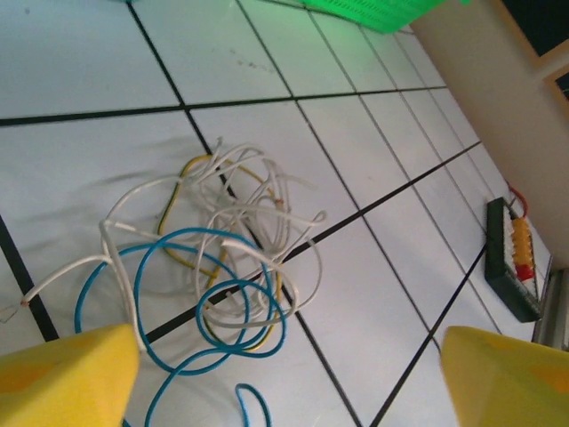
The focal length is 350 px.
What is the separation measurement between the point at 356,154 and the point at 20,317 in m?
0.24

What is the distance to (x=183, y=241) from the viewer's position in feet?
0.52

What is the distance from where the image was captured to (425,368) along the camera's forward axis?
0.758 feet

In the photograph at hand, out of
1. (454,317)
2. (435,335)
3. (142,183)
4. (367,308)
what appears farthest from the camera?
(454,317)

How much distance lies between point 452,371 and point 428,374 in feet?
0.54

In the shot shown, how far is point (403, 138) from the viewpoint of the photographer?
0.36 metres

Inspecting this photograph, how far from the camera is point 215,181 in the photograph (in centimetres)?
18.8

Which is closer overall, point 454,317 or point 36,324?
point 36,324

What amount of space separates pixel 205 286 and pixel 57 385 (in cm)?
9.5

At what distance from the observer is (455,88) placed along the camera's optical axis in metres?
0.60

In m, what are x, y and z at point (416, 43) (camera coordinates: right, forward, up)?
(0.207, 0.541, 0.267)

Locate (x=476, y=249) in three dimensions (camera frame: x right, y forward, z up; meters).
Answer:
(0.201, 0.361, -0.035)

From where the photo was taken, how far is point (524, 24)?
0.52 metres

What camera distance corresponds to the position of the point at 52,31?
163 mm

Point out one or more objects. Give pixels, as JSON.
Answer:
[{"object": "cables", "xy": [218, 258]}]

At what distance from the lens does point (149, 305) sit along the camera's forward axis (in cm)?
14.1

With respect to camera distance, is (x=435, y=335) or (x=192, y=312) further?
(x=435, y=335)

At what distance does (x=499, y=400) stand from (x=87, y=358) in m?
0.09
